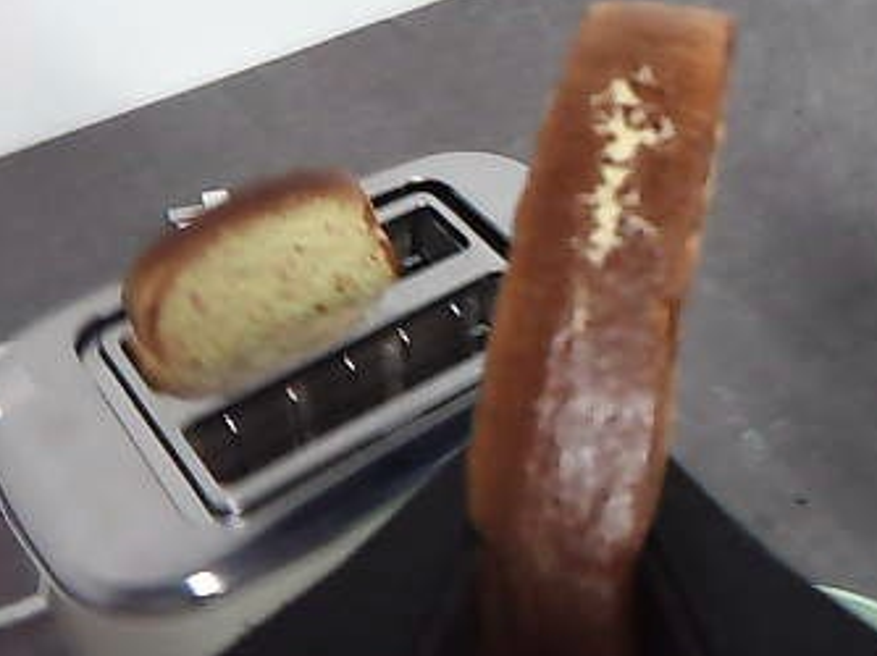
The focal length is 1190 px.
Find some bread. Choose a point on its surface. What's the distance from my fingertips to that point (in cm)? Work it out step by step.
Where the fingertips would meet: at (557, 457), depth ≈ 13.3 cm
Bread: at (279, 268), depth ≈ 45.8 cm
Forward = object depth - fingertip depth = 45.8 - 13.3 = 32.5 cm
Right of the fingertips ≈ -10.7 cm
Down from the fingertips ≈ -0.7 cm
Total distance = sqrt(forward^2 + right^2 + down^2) = sqrt(32.5^2 + (-10.7)^2 + (-0.7)^2) = 34.2 cm
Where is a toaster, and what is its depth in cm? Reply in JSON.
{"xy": [174, 518], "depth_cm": 40.5}
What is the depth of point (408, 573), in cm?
9.5
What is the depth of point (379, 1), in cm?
94.4
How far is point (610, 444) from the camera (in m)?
0.097
